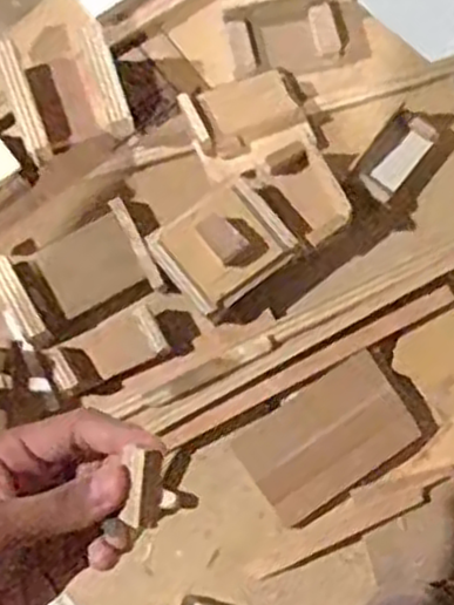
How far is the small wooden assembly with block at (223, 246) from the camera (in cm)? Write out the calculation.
Edge pixels: (172, 283), (271, 207)
Real size ≈ 10.0 cm
Apparent size = √((271 - 172)² + (283 - 207)²) = 125 px
Focal length ≈ 830 px
Distance = focal length · real size / apparent size = 830 · 10.0 / 125 = 66.4 cm
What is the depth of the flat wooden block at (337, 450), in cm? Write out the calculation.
Edge pixels: (258, 490), (399, 391)
Real size ≈ 13.7 cm
Apparent size = √((399 - 258)² + (490 - 391)²) = 172 px
Distance = focal length · real size / apparent size = 830 · 13.7 / 172 = 66.1 cm
